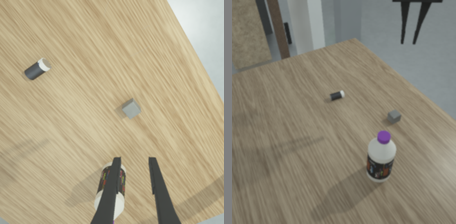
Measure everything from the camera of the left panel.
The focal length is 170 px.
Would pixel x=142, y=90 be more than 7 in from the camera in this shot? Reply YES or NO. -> YES
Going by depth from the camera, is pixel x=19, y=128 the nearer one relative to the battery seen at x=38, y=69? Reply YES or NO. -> NO
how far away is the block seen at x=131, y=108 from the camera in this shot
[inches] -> 14.9 in
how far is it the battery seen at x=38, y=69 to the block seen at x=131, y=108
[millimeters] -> 213 mm
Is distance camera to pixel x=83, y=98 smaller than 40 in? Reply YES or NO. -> YES
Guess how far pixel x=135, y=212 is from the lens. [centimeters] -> 54.2 cm
